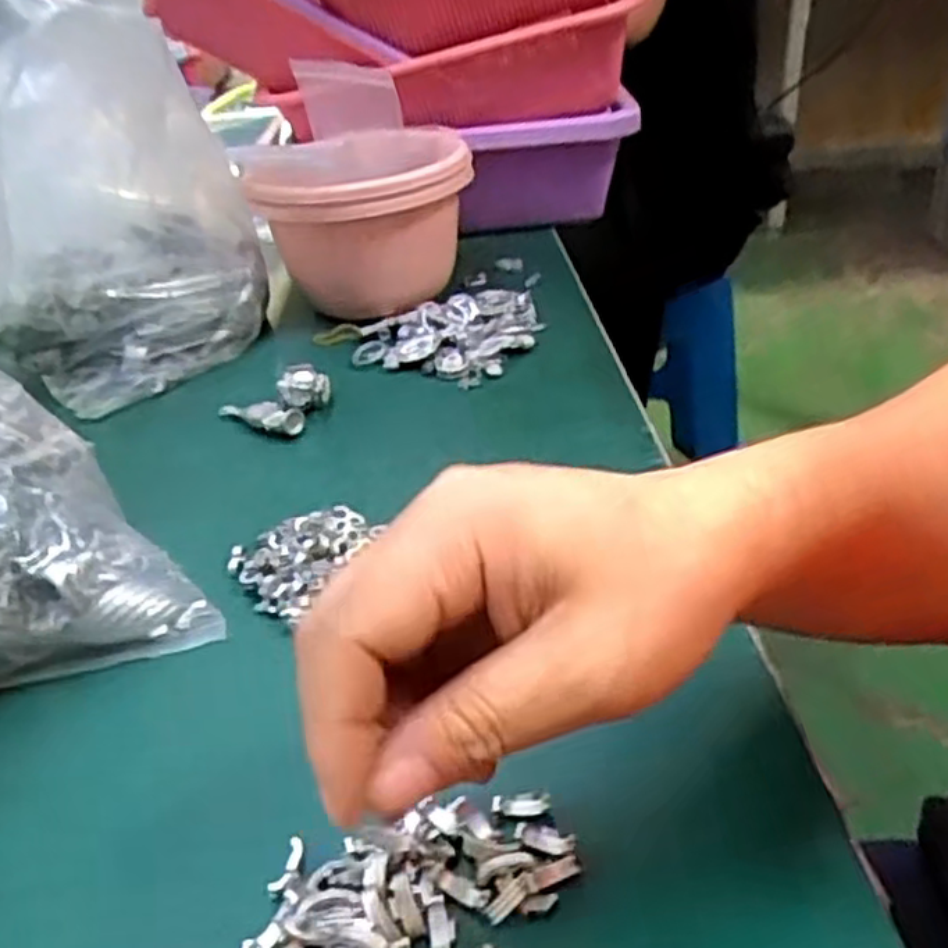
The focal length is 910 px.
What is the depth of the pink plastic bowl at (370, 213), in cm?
61.8
